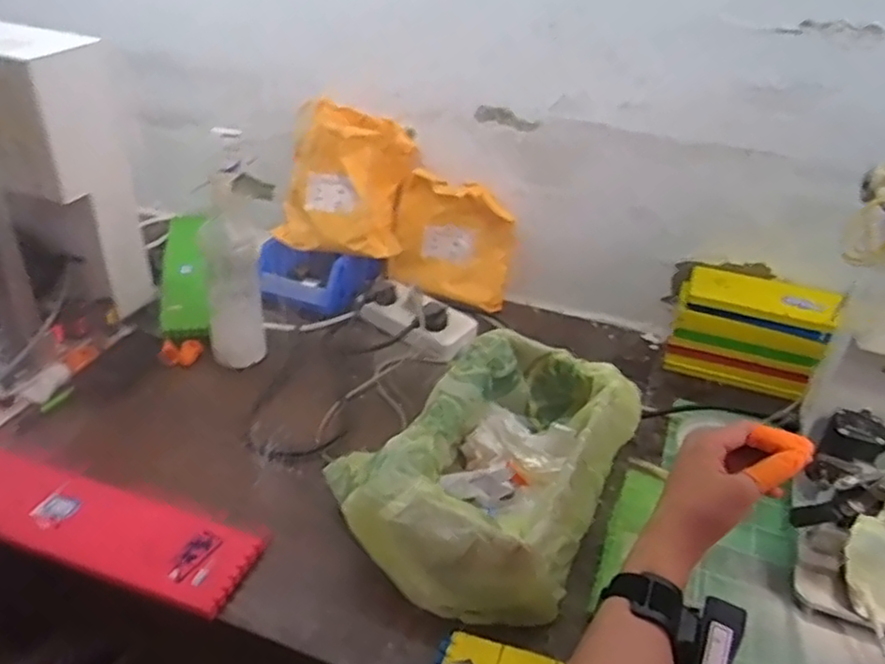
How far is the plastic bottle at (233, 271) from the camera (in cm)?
81.0
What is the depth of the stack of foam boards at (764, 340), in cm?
83.9
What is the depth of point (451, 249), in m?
0.93
